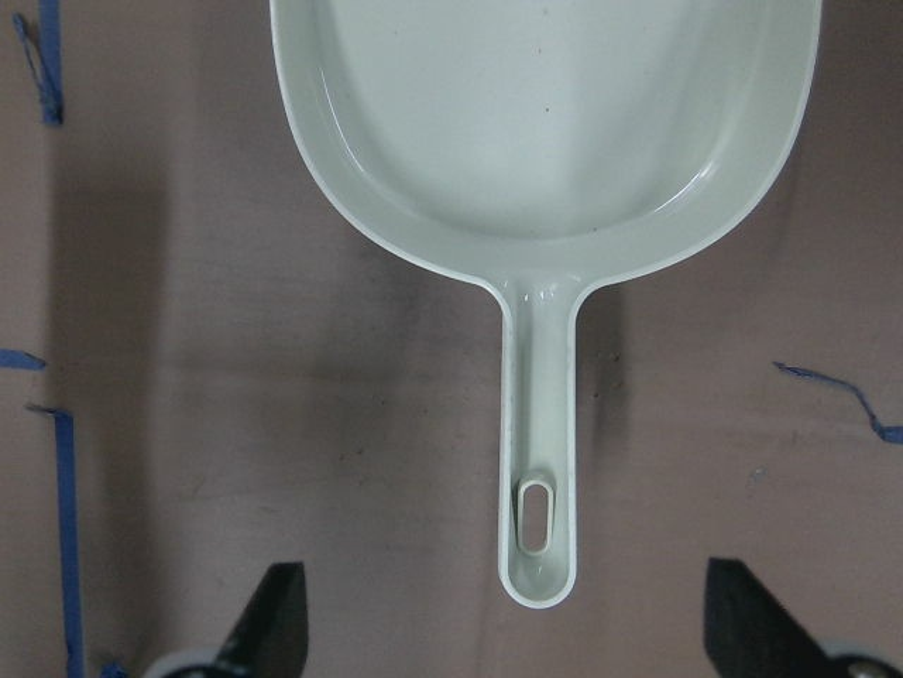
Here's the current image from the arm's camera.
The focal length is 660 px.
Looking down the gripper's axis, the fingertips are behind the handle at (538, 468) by 10.2 centimetres.
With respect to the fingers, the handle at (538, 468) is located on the right.
